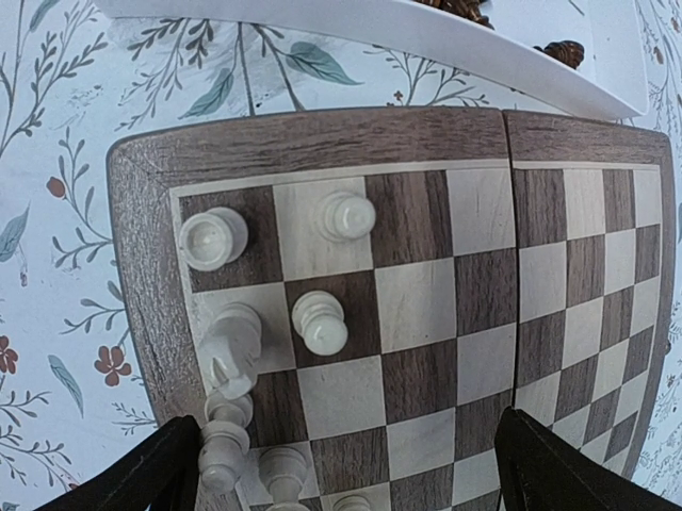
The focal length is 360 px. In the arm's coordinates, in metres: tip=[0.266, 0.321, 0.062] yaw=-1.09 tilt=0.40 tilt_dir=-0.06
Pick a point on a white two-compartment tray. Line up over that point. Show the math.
White two-compartment tray: pixel (604, 29)
Going straight down, the gripper lands at: (329, 394)
Gap right in the image ~ 0.172 m
Gap up in the image ~ 0.176 m
Image right, in the arm's axes = (cos(yaw), sin(yaw)) = (cos(-1.09), sin(-1.09)) = (0.462, -0.887)
Image up, in the arm's axes = (-sin(yaw), cos(yaw)) = (0.887, 0.462)
Move = gap right * image right + gap up * image up = 0.172 * (0.462, -0.887) + 0.176 * (0.887, 0.462) = (0.236, -0.071) m
Goal = tip + move = (0.266, 0.321) + (0.236, -0.071) = (0.502, 0.250) m
Distance to move = sqrt(0.236**2 + (-0.071)**2) = 0.246 m
Lined up already (within 0.02 m)? 0.246 >= 0.02, so no
